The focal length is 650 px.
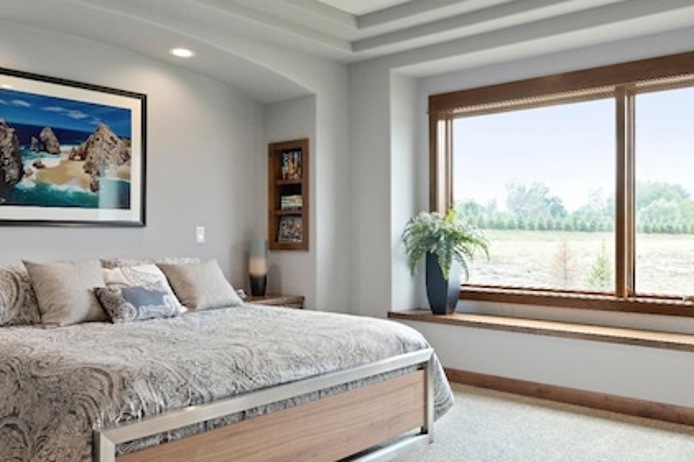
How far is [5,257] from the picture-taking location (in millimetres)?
4013

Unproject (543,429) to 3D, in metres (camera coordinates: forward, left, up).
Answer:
(3.97, -1.17, -1.19)

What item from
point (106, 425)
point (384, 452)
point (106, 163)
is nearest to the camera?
point (106, 425)

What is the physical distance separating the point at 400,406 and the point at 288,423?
33.7 inches

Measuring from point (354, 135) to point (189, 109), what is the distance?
4.77 ft

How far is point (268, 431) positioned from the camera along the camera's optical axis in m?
2.73

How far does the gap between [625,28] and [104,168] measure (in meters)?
3.69

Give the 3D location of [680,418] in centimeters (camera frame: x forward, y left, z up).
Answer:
(415, -205, -116)

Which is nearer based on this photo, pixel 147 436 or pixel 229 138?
pixel 147 436

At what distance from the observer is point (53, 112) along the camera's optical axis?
4.23 metres

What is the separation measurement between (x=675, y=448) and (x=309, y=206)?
3.10 meters

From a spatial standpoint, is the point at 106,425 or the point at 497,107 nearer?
the point at 106,425

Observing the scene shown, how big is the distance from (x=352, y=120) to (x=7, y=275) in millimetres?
3180

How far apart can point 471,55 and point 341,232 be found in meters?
1.81

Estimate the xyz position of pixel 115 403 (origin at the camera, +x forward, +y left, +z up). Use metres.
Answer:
(2.19, 0.80, -0.60)

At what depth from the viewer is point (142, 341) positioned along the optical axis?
9.71 feet

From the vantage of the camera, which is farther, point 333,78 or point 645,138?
point 333,78

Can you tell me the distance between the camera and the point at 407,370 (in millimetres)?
3564

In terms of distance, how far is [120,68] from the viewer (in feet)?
15.3

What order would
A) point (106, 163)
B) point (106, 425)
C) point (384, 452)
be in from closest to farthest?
1. point (106, 425)
2. point (384, 452)
3. point (106, 163)

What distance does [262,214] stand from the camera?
5775 millimetres

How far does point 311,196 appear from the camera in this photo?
17.9 feet

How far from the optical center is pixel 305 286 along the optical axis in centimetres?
553
